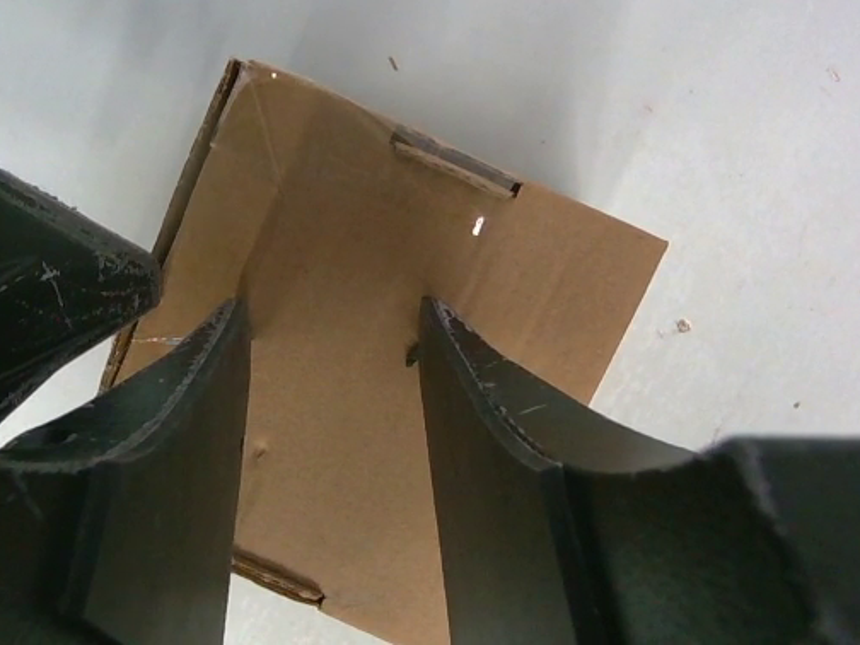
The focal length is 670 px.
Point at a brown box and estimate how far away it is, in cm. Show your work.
Position in the image: (319, 210)
Endpoints: (256, 580), (449, 150)
Apparent size = √((449 − 256)² + (580 − 150)²) = 471 px
Physical size ≈ 10.6 cm
Depth = focal length × physical size / apparent size = 670 × 10.6 / 471 = 15.1 cm
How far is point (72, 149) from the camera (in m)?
0.206
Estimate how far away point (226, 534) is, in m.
0.110
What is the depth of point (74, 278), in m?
0.123
